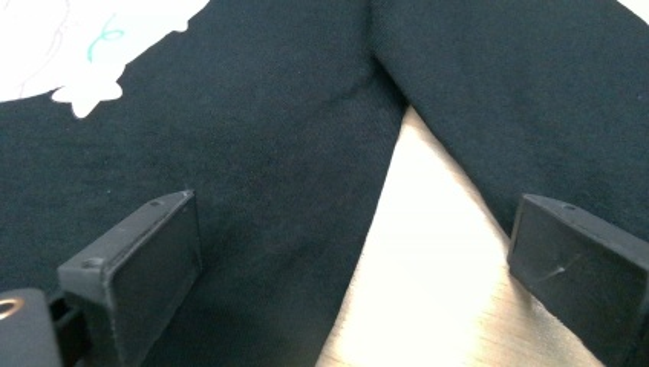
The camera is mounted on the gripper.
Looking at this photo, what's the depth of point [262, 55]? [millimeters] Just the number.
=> 141
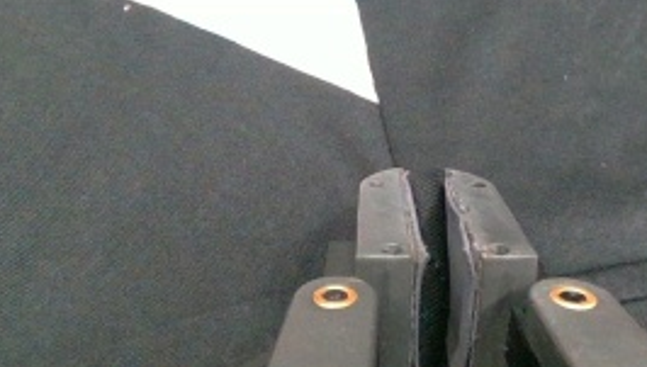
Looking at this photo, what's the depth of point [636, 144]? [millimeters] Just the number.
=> 130
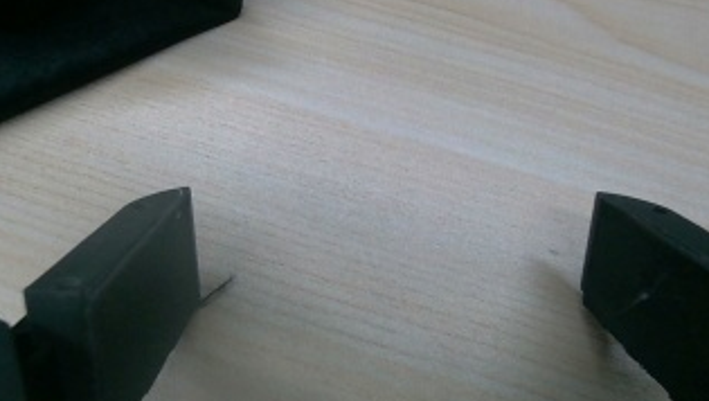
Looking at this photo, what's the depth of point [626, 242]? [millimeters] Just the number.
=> 81
